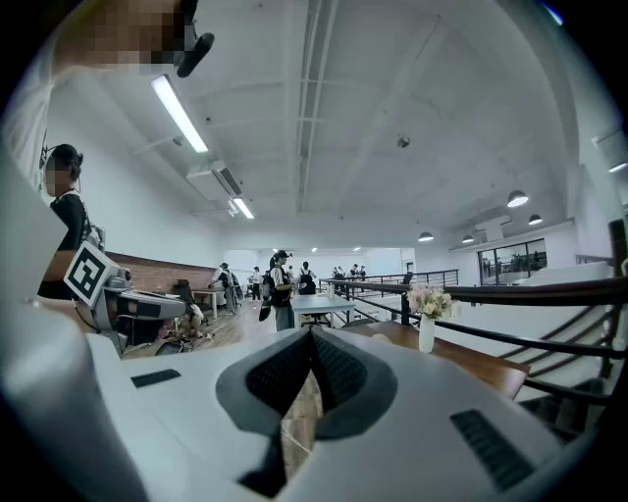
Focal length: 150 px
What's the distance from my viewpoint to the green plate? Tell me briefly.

This image doesn't seem to have a green plate in it.

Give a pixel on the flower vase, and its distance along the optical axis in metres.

(426, 332), 0.55 metres

